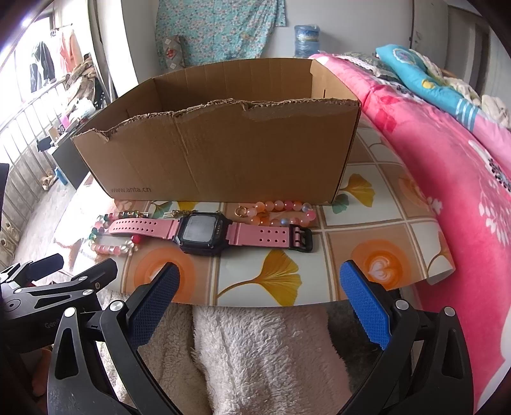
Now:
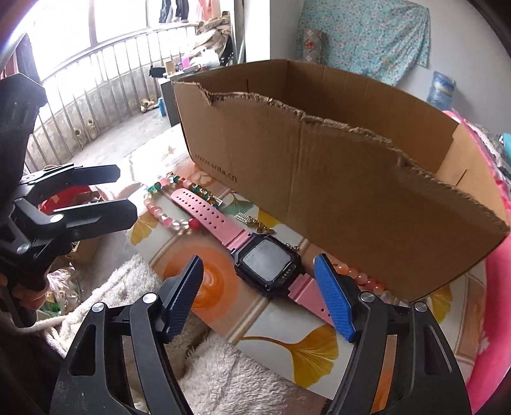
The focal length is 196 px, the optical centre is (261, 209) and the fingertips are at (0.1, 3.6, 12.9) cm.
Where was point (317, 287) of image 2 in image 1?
[247, 226]
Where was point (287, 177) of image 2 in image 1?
[182, 162]
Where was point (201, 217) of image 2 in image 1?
[139, 229]
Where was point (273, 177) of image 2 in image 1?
[174, 169]
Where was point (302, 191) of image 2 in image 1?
[197, 166]
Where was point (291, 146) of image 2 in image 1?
[175, 139]
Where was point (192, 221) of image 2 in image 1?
[134, 238]
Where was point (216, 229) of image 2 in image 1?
[153, 231]
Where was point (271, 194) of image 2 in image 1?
[180, 184]
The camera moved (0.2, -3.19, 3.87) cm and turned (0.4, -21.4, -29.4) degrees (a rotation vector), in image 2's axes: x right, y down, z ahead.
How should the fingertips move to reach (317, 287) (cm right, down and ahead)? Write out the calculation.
In image 1: (247, 226)
Lens distortion: too large to triangulate
Depth by eye ~ 13.3 cm
Right of the camera ~ 4.2 cm
Down from the camera ~ 5.8 cm
From the fingertips = (right, down, depth) - fingertips = (4.2, 5.8, 13.3) - (0.1, 3.6, 12.9) = (4.1, 2.2, 0.4) cm
Between the fingers? no
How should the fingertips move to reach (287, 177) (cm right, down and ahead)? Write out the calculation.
In image 1: (182, 162)
Lens distortion: too large to triangulate
Depth by eye ~ 13.2 cm
Right of the camera = (x - centre x) * depth / focal length = (287 - 261) * 13.2 / 196 = 1.8 cm
Down from the camera = (y - centre y) * depth / focal length = (177 - 209) * 13.2 / 196 = -2.2 cm
From the fingertips = (right, down, depth) - fingertips = (1.8, -2.2, 13.2) - (0.1, 3.6, 12.9) = (1.7, -5.8, 0.3) cm
Between the fingers? no
